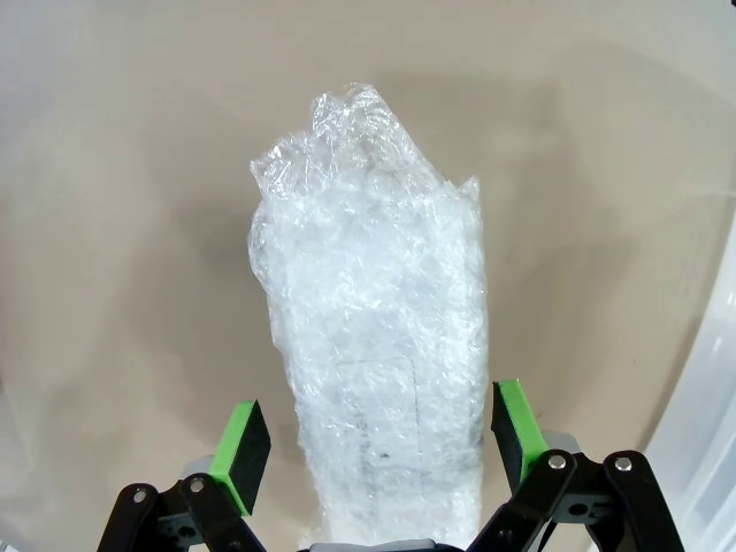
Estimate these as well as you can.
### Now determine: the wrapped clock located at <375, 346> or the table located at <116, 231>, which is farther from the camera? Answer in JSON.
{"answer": "table"}

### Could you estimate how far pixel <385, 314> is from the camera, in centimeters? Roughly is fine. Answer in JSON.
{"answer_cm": 10}

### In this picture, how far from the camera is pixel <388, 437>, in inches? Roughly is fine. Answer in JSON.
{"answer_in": 4}

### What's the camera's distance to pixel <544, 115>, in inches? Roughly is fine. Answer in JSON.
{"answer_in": 6}

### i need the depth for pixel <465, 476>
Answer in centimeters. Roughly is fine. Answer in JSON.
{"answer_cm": 12}

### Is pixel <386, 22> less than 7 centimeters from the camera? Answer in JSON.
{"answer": false}

